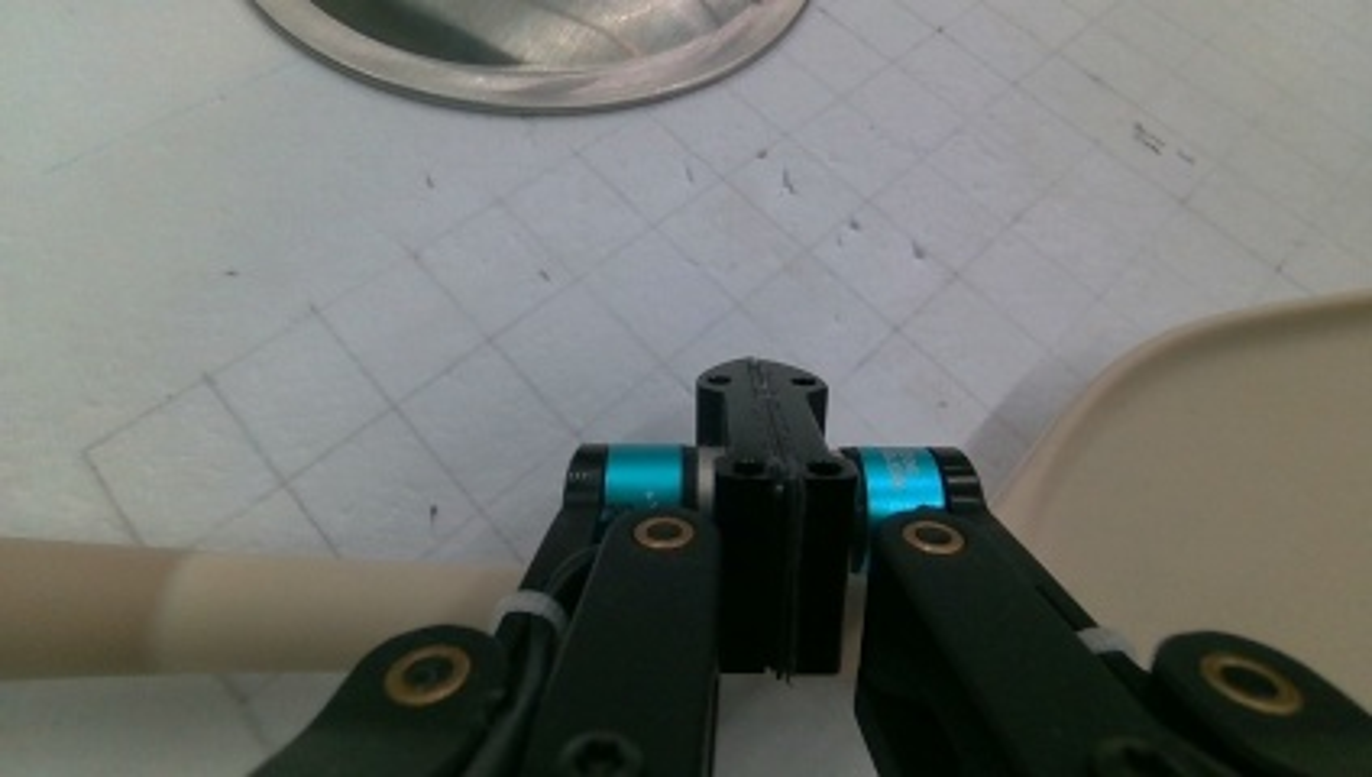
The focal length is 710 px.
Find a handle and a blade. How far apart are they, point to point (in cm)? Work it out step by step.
Handle: pixel (244, 607), depth ≈ 8.2 cm
Blade: pixel (1228, 467), depth ≈ 12.8 cm
Difference in the image plane ≈ 15.2 cm
Depth difference = 12.8 - 8.2 = 4.6 cm
Distance = √(difference in the image plane² + depth difference²) = √(15.2² + 4.6²) = 15.9 cm
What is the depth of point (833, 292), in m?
0.136
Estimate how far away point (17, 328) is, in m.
0.115
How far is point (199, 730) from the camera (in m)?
0.093
